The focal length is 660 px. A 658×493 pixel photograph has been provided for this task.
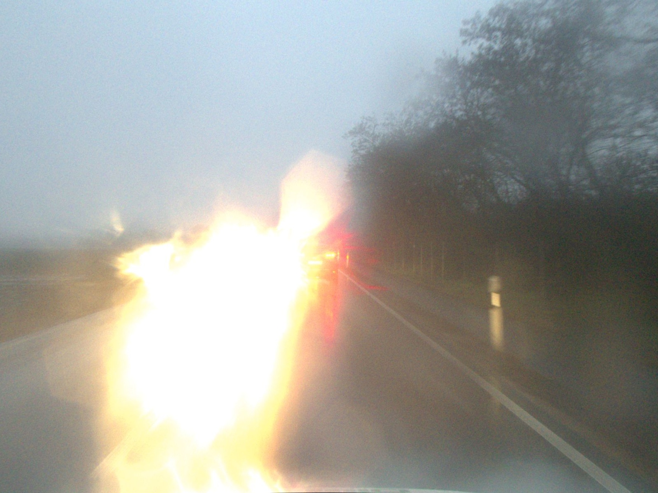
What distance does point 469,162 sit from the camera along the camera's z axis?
2670cm

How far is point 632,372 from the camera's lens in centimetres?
949

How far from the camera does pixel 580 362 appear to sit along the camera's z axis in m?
10.0

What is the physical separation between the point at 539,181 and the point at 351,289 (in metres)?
8.15

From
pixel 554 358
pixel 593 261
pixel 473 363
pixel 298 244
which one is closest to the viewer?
pixel 473 363

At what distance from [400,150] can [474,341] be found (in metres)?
20.5

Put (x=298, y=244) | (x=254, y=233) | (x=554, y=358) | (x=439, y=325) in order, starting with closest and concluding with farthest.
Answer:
1. (x=554, y=358)
2. (x=439, y=325)
3. (x=298, y=244)
4. (x=254, y=233)

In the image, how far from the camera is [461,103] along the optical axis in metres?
30.4

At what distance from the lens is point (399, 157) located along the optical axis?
31.2m

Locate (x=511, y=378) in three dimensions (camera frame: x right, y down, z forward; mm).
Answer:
(2260, 1556, 8243)

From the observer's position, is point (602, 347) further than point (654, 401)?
Yes

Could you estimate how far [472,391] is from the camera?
7.28 metres

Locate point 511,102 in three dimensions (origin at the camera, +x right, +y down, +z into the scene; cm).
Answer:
(599, -451, 2183)

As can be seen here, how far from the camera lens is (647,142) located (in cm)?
1785

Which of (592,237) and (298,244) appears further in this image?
(298,244)

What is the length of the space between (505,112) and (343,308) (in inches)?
383

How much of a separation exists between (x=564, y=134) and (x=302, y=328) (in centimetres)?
1082

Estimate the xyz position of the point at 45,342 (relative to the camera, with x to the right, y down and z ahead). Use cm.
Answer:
(-496, 161, 1156)

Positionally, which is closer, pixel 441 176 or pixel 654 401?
pixel 654 401

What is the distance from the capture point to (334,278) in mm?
23908

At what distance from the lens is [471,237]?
36.7 metres

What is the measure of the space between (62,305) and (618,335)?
14752 mm

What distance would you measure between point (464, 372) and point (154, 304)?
1152cm
